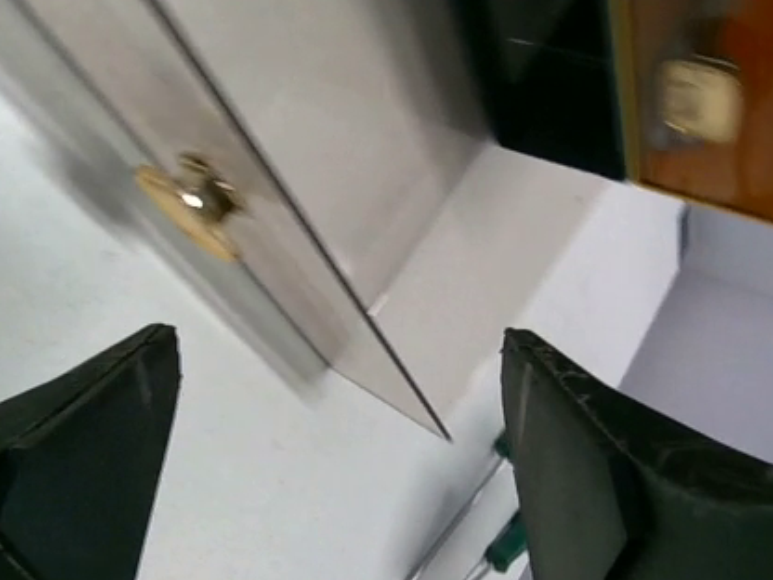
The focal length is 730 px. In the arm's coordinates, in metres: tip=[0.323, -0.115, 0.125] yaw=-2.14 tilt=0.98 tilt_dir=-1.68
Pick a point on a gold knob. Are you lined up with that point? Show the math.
Gold knob: at (197, 197)
Going straight down, the gripper lands at: (33, 206)
Offset right in the picture: about 0.025 m
Offset up in the picture: about 0.006 m
Picture right, in the arm's axes = (cos(yaw), sin(yaw)) = (cos(-2.14), sin(-2.14)) = (-0.539, -0.842)
Picture up, in the arm's axes = (-sin(yaw), cos(yaw)) = (0.842, -0.539)
Move = offset right * picture right + offset up * picture up = 0.025 * (-0.539, -0.842) + 0.006 * (0.842, -0.539) = (-0.008, -0.024) m
Target = tip + move = (0.323, -0.115) + (-0.008, -0.024) = (0.315, -0.139) m
Length of the move = sqrt((-0.008)^2 + (-0.024)^2) = 0.025 m
Lined up (within 0.02 m)? 0.025 >= 0.02, so no
